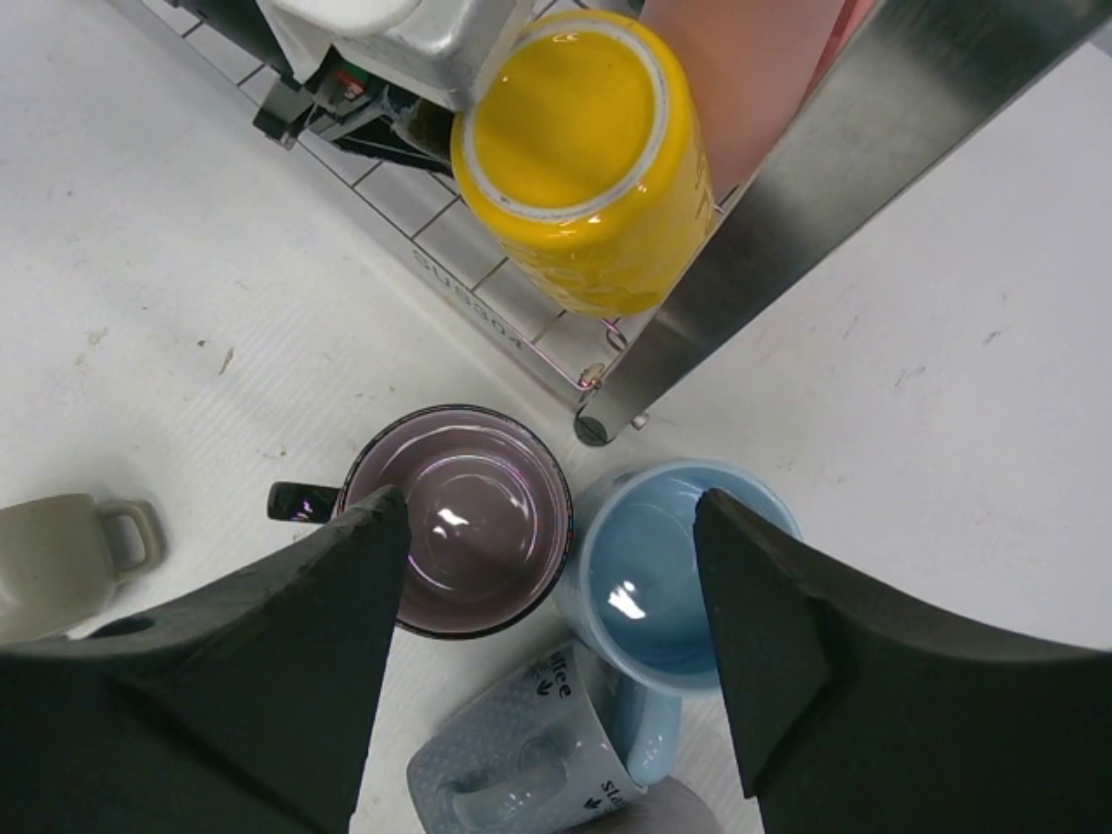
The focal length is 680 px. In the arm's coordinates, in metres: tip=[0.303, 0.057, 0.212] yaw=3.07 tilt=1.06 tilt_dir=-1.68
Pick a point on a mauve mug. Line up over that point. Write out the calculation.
Mauve mug: pixel (461, 523)
Where the gripper would land: (532, 525)
Offset right in the image ~ -0.034 m
Offset up in the image ~ 0.001 m
Image right, in the arm's axes = (cos(yaw), sin(yaw)) = (cos(3.07), sin(3.07)) = (-0.997, 0.072)
Image up, in the arm's axes = (-sin(yaw), cos(yaw)) = (-0.072, -0.997)
Move = offset right * image right + offset up * image up = -0.034 * (-0.997, 0.072) + 0.001 * (-0.072, -0.997) = (0.034, -0.003) m
Target = tip + move = (0.303, 0.057) + (0.034, -0.003) = (0.337, 0.054) m
Distance to move = sqrt(0.034**2 + (-0.003)**2) = 0.034 m
Lined up already (within 0.02 m)? 0.034 >= 0.02, so no
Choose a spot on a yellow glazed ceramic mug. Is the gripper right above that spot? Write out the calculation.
Yellow glazed ceramic mug: pixel (582, 157)
Where the gripper would land: (532, 525)
Offset right in the image ~ 0.013 m
Offset up in the image ~ 0.116 m
Image right, in the arm's axes = (cos(yaw), sin(yaw)) = (cos(3.07), sin(3.07)) = (-0.997, 0.072)
Image up, in the arm's axes = (-sin(yaw), cos(yaw)) = (-0.072, -0.997)
Move = offset right * image right + offset up * image up = 0.013 * (-0.997, 0.072) + 0.116 * (-0.072, -0.997) = (-0.021, -0.115) m
Target = tip + move = (0.303, 0.057) + (-0.021, -0.115) = (0.282, -0.058) m
Distance to move = sqrt((-0.021)**2 + (-0.115)**2) = 0.117 m
Lined up (within 0.02 m)? 0.117 >= 0.02, so no
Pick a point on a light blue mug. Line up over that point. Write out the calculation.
Light blue mug: pixel (661, 582)
Where the gripper would land: (532, 525)
Offset right in the image ~ 0.054 m
Offset up in the image ~ -0.025 m
Image right, in the arm's axes = (cos(yaw), sin(yaw)) = (cos(3.07), sin(3.07)) = (-0.997, 0.072)
Image up, in the arm's axes = (-sin(yaw), cos(yaw)) = (-0.072, -0.997)
Move = offset right * image right + offset up * image up = 0.054 * (-0.997, 0.072) + (-0.025) * (-0.072, -0.997) = (-0.052, 0.029) m
Target = tip + move = (0.303, 0.057) + (-0.052, 0.029) = (0.251, 0.086) m
Distance to move = sqrt((-0.052)**2 + 0.029**2) = 0.060 m
Lined up already (within 0.02 m)? 0.060 >= 0.02, so no
